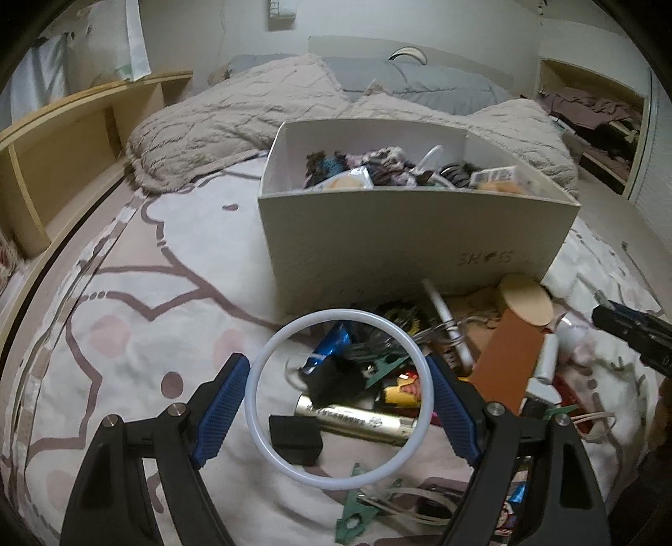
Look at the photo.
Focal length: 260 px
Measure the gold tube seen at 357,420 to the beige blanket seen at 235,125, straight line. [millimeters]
roughly 590 millimeters
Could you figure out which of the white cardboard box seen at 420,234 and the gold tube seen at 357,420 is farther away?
Looks like the white cardboard box.
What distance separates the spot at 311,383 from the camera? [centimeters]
16.0 centimeters or so.
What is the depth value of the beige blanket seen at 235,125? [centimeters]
The camera is 46.0 centimeters from the beige blanket seen at 235,125.
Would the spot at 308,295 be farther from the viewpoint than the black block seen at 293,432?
Yes
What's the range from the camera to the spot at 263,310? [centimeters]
The depth is 22.3 centimeters.
